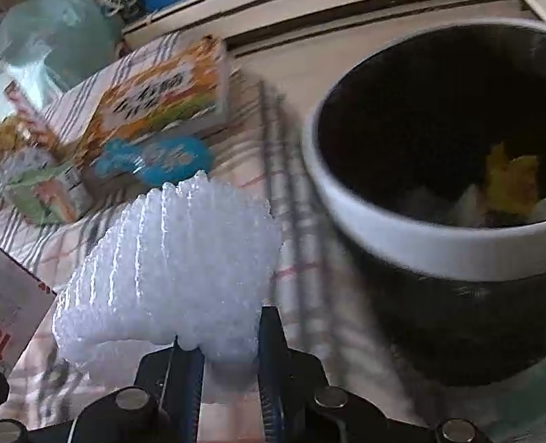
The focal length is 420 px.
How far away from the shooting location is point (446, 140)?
0.987 feet

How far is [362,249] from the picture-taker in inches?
7.87

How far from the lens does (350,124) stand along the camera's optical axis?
0.870 ft

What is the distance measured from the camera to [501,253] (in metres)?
0.145

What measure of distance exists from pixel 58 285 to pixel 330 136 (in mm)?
217

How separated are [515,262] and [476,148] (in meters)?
0.180

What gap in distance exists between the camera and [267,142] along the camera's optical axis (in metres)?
0.283

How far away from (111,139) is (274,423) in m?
0.341

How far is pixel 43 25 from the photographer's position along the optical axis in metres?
1.713

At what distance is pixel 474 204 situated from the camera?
30.7 cm

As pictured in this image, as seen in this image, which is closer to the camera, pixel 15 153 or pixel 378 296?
pixel 378 296

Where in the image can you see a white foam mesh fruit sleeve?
[172,280]

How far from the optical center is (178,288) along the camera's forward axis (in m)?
0.097

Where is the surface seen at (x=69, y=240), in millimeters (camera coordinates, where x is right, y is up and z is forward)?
(-160, -16, 306)

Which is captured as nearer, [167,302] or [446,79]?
[167,302]

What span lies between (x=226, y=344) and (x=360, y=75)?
22.5 centimetres

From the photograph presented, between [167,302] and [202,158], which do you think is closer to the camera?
[167,302]

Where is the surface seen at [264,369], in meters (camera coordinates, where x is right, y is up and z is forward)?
(-0.001, -0.034, 0.093)
